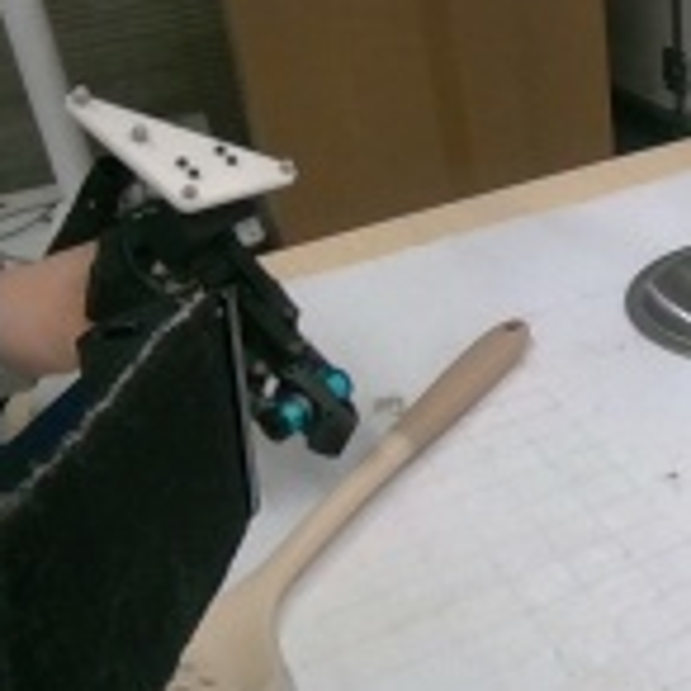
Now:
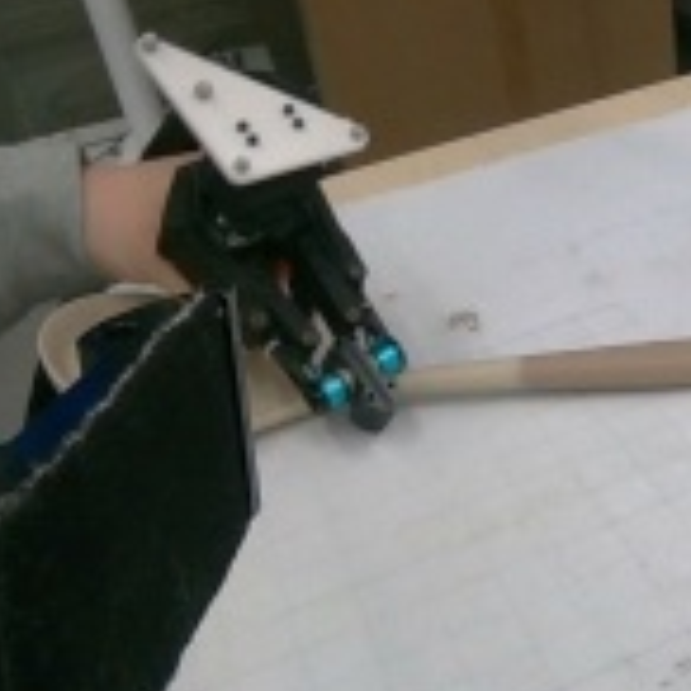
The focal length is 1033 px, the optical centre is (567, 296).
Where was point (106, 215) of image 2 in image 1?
[20, 311]
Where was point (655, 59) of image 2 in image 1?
[593, 139]
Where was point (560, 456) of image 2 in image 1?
[481, 543]
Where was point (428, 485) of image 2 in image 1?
[348, 573]
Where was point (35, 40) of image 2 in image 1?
out of view
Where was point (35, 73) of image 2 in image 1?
out of view
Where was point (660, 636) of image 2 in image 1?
out of view
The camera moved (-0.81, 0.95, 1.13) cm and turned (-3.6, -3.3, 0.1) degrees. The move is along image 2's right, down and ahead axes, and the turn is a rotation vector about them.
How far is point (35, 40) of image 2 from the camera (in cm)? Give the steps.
In image 1: out of view, so can't triangulate
Depth by eye ≈ 269.4 cm
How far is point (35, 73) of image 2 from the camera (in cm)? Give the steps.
In image 1: out of view, so can't triangulate
Depth by eye ≈ 272.8 cm
